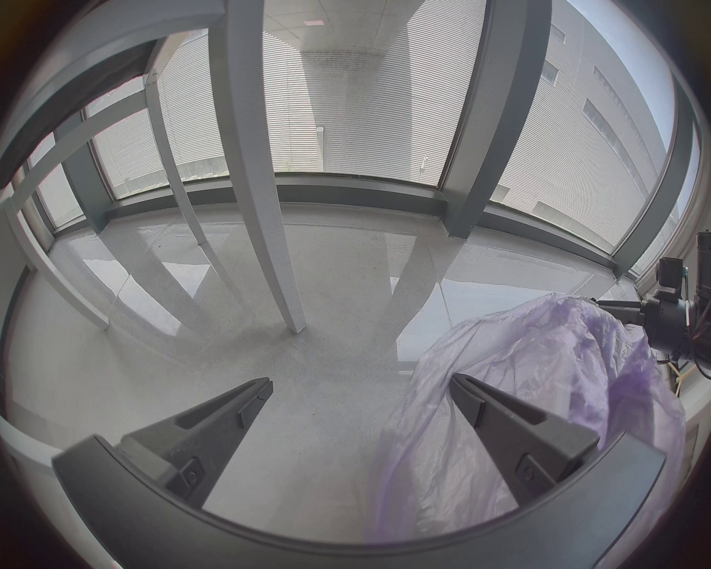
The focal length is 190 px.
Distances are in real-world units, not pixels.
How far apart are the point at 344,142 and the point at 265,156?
1.544 feet

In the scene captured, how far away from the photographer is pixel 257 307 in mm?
318

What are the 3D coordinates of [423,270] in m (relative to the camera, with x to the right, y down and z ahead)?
(0.152, -0.032, 0.407)

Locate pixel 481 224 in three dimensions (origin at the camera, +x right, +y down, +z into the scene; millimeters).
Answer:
(422, -203, 551)

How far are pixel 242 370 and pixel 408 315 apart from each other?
0.29m

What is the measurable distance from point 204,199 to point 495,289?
870 millimetres

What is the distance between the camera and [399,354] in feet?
0.96

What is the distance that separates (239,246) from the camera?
40.4 cm

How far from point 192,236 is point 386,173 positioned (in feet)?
1.91

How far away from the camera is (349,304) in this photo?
1.115ft

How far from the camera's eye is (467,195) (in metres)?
0.40

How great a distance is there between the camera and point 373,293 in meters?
0.36

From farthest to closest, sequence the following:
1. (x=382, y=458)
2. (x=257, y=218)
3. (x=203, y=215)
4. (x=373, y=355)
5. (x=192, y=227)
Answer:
(x=203, y=215), (x=192, y=227), (x=373, y=355), (x=382, y=458), (x=257, y=218)

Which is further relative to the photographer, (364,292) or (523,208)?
(523,208)

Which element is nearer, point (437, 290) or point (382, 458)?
point (382, 458)

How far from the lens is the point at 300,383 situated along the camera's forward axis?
252 mm

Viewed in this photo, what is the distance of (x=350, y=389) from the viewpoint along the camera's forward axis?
25.4 cm

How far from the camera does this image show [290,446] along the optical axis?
0.653ft

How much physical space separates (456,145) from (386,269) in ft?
1.34

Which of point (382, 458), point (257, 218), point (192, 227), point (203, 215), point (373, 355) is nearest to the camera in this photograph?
point (257, 218)

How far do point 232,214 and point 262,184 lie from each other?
478mm

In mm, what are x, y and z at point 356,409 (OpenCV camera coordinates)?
(3, 171, 239)

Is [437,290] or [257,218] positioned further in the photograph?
[437,290]
